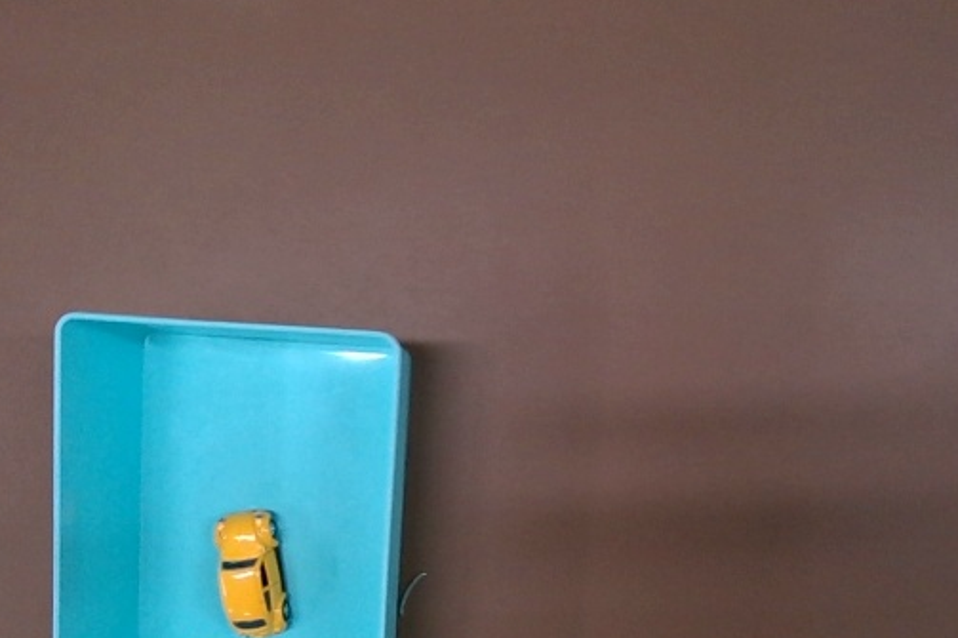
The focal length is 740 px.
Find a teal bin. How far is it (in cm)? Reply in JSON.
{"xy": [189, 421], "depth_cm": 60.9}
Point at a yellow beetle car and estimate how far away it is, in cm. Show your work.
Pixel: (252, 579)
Edges: (220, 581), (280, 570)
Apparent size = sqrt((280 - 220)^2 + (581 - 570)^2) = 61 px
True size: about 4.6 cm
Distance = focal length * true size / apparent size = 740 * 4.6 / 61 = 55.8 cm
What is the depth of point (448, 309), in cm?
58.5
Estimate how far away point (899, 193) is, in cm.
55.9
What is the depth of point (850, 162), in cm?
55.8
